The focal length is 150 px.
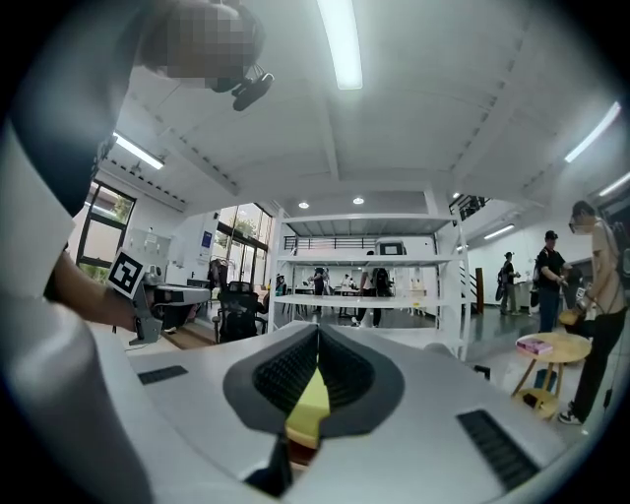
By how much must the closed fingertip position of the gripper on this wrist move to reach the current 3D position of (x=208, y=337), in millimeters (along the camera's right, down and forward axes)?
(-1783, 1339, 1810)

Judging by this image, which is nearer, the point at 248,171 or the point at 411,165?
the point at 411,165

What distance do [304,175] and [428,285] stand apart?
13.109 ft

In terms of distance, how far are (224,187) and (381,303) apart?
9.776 ft

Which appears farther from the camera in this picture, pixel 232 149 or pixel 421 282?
pixel 421 282

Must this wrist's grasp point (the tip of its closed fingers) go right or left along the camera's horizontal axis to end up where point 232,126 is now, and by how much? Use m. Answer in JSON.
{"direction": "left", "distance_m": 1.023}

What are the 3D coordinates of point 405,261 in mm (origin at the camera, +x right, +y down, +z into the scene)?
(852, 88, 1325)

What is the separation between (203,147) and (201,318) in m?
3.319

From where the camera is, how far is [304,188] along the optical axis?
2.344 metres

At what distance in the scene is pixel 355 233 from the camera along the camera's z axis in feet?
6.378

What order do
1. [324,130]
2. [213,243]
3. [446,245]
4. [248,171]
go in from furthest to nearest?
[213,243] > [248,171] > [446,245] > [324,130]

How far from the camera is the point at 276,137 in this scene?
157.9 centimetres

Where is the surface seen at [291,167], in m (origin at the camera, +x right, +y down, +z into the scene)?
(-0.405, -1.339, 2.150)

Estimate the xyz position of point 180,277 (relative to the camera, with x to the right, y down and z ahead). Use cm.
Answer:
(-322.5, 58.5, 275.0)

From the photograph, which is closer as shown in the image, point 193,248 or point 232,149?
point 232,149

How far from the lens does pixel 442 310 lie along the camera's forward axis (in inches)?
58.65

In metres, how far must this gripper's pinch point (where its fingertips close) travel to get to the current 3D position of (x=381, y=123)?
2.068

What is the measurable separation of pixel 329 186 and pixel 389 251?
1.416 m

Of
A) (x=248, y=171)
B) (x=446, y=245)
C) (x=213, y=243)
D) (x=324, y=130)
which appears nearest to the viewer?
(x=324, y=130)

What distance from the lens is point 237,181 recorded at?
2.446 meters

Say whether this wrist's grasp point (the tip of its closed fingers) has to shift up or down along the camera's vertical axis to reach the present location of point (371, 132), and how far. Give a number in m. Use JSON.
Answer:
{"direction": "up", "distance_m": 1.498}

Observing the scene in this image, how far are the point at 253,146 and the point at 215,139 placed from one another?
0.548 m

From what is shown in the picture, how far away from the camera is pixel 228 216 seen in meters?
5.117

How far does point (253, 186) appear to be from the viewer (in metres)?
2.592

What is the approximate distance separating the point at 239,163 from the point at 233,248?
13.721ft

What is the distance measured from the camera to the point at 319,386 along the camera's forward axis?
474mm

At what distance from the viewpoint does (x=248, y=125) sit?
4.475 feet
